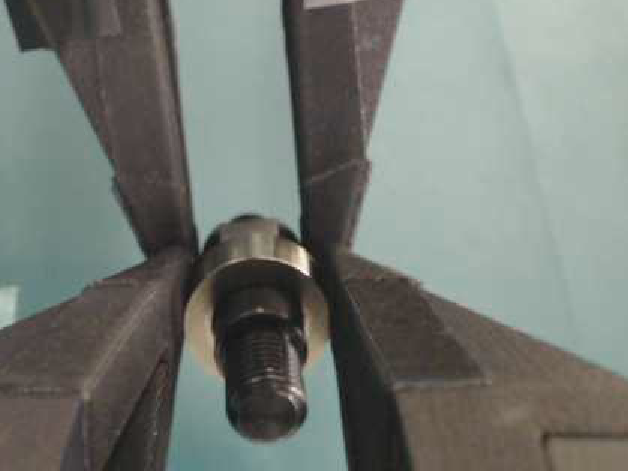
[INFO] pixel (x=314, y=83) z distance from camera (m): 0.155
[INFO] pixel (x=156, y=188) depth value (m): 0.161
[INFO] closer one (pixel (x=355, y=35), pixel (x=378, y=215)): pixel (x=355, y=35)
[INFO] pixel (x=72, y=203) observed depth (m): 0.298
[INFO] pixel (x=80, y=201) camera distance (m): 0.299
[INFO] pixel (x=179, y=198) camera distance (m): 0.163
